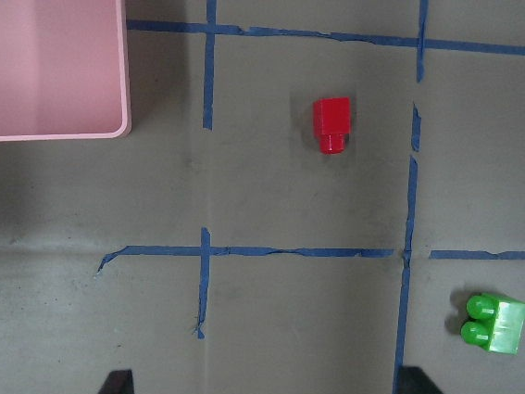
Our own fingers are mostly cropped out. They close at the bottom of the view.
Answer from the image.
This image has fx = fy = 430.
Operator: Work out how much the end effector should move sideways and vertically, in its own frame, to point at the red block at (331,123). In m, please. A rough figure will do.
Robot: Right: 0.09 m / up: 0.13 m
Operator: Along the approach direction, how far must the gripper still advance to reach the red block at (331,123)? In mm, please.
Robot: 305 mm
